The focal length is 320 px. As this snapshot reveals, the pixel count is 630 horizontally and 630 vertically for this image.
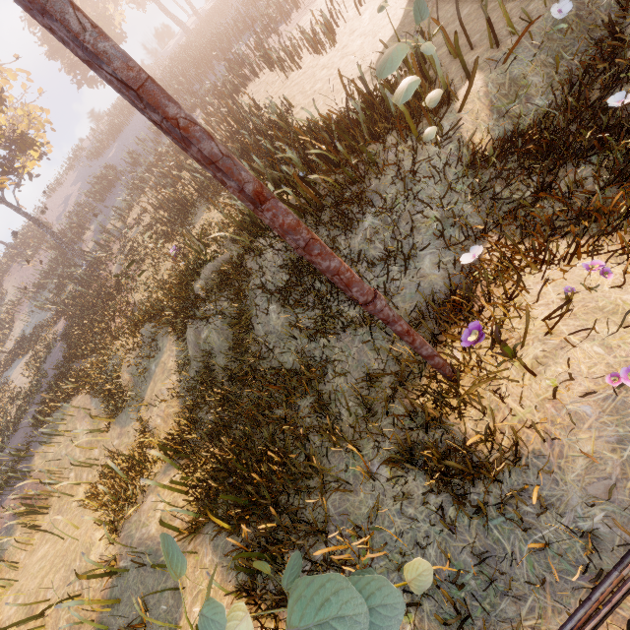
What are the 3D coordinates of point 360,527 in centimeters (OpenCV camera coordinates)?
(52, 239, 354)

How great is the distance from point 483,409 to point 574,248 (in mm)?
2022

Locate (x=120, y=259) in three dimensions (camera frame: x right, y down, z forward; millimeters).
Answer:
(-11293, -3231, 18297)

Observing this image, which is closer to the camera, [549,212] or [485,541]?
[485,541]

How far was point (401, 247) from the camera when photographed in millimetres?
5125

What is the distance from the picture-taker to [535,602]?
8.52 ft

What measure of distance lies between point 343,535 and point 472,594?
1.33 meters

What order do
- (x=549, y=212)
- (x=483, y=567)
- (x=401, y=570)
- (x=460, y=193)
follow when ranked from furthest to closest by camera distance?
(x=460, y=193) → (x=549, y=212) → (x=401, y=570) → (x=483, y=567)

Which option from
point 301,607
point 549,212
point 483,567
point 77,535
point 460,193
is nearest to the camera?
point 301,607

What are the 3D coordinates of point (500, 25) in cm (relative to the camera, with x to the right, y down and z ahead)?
(342, -535, 581)

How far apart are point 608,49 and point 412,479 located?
20.9 feet

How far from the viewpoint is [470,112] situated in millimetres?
5168

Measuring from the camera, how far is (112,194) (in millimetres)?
28500

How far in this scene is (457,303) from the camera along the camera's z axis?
4.57 m

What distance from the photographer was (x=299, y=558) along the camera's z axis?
2062mm

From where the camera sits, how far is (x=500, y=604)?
2713mm

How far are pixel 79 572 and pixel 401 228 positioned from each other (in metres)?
9.88

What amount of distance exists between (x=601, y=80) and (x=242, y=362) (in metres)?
7.81

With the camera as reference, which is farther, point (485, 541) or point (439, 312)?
point (439, 312)

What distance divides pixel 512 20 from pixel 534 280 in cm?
524

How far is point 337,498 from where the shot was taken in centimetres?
404

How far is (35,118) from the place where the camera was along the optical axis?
18.0 m

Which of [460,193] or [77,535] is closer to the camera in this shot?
[460,193]
